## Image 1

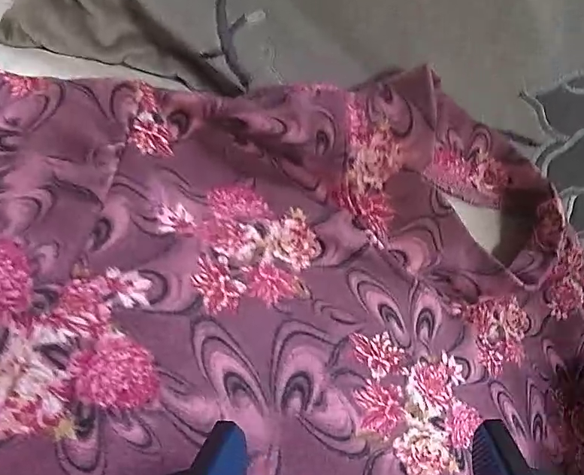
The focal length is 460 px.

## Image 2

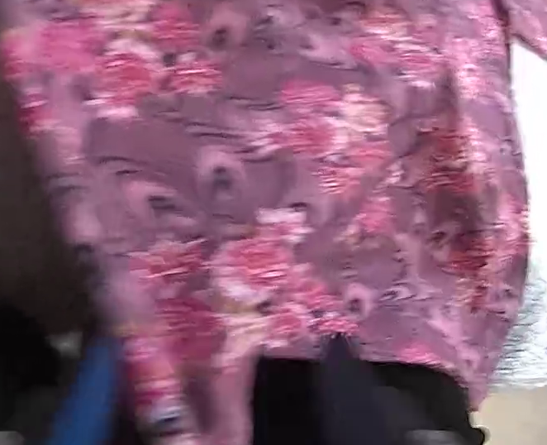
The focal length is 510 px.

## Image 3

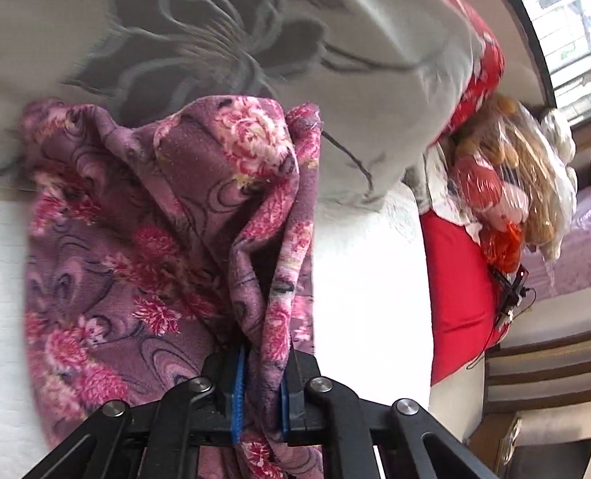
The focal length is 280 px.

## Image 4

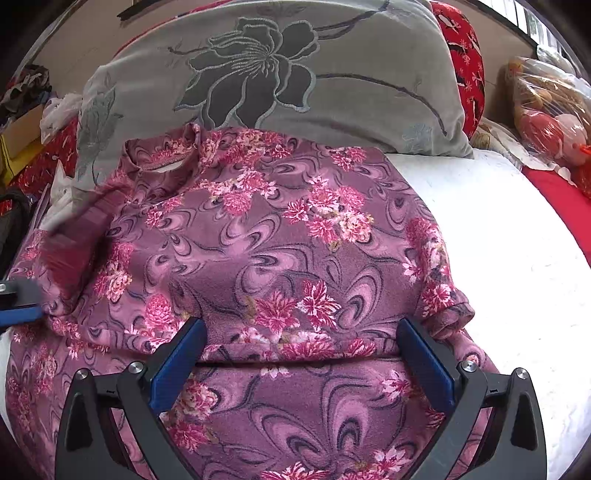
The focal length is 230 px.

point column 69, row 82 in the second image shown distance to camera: 0.141 m
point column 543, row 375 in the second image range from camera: 0.509 m
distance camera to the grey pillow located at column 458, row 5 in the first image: 0.198 m
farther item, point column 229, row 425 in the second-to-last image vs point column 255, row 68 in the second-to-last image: point column 255, row 68 in the second-to-last image
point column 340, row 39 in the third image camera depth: 0.162 m
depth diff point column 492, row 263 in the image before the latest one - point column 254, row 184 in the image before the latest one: 0.619 m
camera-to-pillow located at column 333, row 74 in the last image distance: 0.192 m
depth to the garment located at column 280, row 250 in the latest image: 0.137 m
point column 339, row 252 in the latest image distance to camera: 0.133 m
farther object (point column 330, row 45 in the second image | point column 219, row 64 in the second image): point column 330, row 45 in the second image
